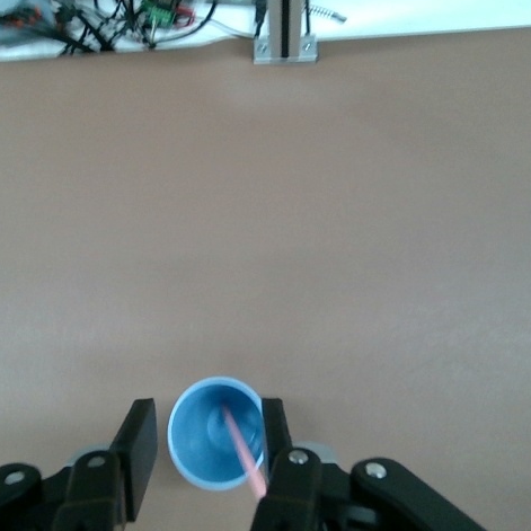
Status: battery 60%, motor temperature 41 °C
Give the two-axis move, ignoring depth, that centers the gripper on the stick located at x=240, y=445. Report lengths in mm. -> right 16, down 119
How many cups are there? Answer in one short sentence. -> There is one cup.
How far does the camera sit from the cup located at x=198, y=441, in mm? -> 383
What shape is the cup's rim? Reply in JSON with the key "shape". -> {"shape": "round"}
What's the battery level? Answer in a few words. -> It's at 60%
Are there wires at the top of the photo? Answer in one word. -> Yes
